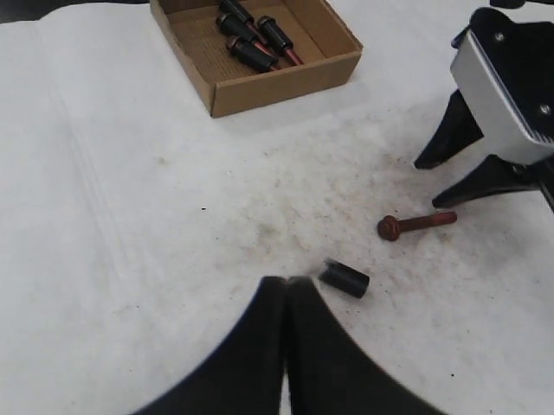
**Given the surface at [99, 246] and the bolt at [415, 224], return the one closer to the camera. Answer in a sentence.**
In this photo, of the surface at [99, 246] and the bolt at [415, 224], the one closer to the camera is the surface at [99, 246].

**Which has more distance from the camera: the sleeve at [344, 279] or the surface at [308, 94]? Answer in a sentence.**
Of the two, the surface at [308, 94] and the sleeve at [344, 279], the farther is the surface at [308, 94].

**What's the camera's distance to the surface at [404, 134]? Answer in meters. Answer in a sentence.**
Measured from the camera, the surface at [404, 134] is 0.42 meters away.

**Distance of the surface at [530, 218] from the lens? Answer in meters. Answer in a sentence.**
From the lens, the surface at [530, 218] is about 0.39 meters away.

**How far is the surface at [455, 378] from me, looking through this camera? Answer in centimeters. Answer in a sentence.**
From where the picture was taken, the surface at [455, 378] is about 29 centimeters away.

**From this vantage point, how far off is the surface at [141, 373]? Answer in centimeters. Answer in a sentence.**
The surface at [141, 373] is at a depth of 26 centimeters.

